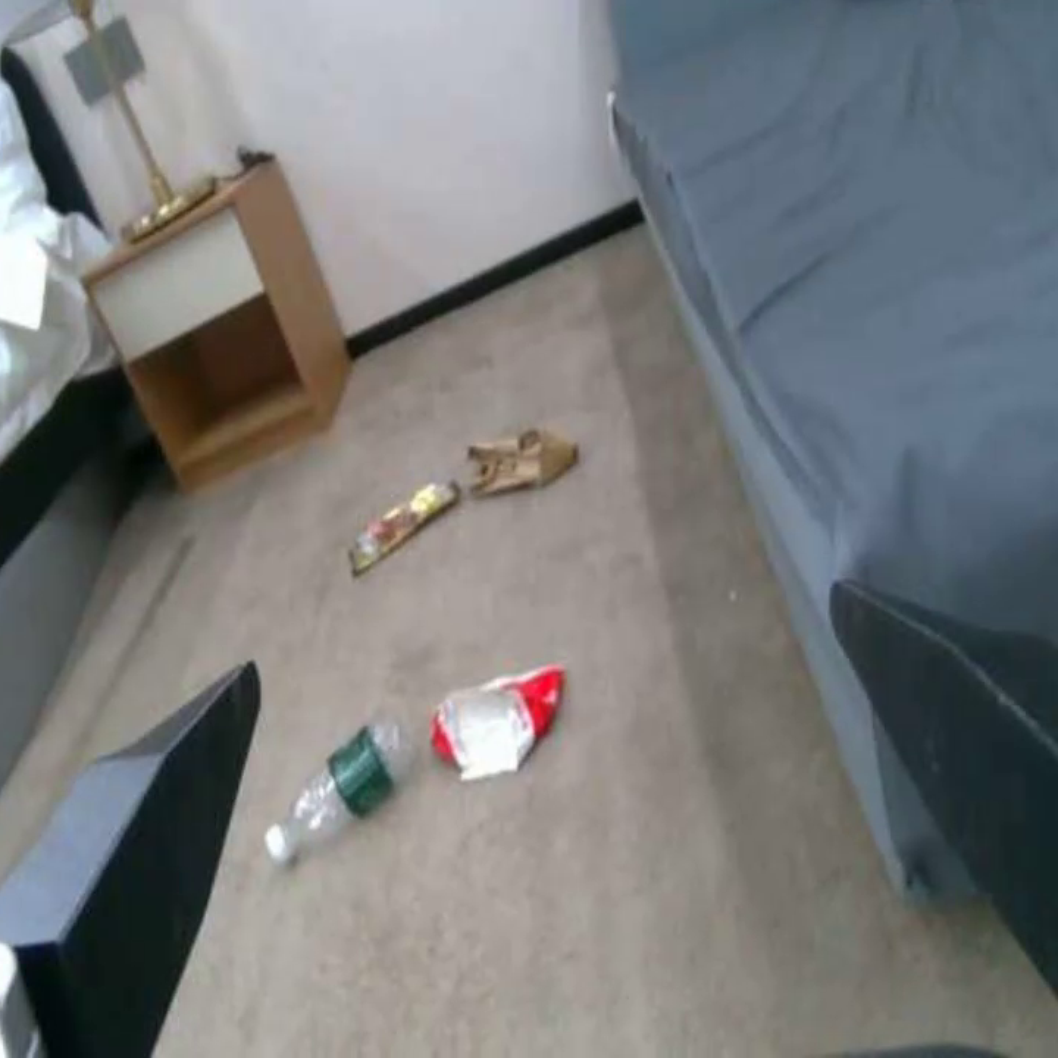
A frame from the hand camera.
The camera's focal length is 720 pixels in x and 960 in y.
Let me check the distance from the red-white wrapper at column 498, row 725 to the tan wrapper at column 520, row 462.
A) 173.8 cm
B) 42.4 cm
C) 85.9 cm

B

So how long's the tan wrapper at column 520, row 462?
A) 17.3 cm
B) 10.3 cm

A

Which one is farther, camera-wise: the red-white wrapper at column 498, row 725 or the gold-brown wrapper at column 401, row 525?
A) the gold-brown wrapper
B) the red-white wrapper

A

